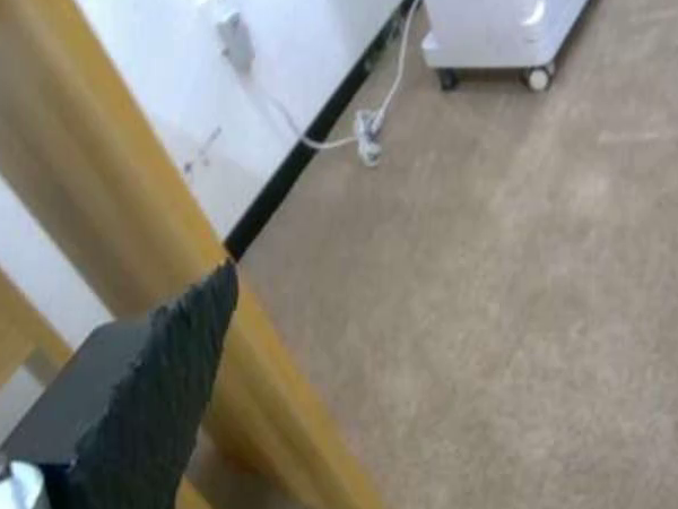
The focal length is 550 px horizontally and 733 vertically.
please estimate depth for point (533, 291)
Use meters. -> Point (533, 291) sits about 0.871 m away.
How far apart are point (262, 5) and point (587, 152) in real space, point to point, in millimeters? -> Estimated: 836 mm.
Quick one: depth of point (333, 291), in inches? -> Point (333, 291) sits about 43.9 in away.
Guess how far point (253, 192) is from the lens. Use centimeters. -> It's 144.7 cm away.
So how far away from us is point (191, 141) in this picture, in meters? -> 1.327 m or so.
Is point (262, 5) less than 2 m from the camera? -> Yes.
